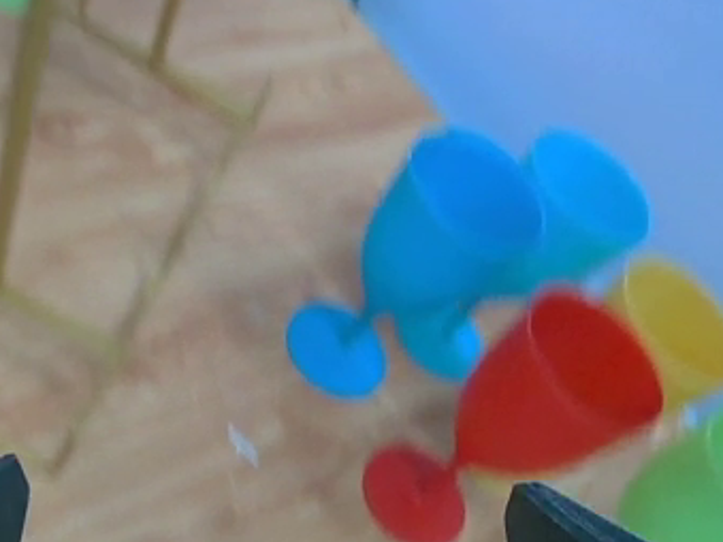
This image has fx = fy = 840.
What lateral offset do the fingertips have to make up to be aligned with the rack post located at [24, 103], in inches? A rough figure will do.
4 in left
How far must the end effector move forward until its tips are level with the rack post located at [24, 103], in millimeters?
approximately 214 mm
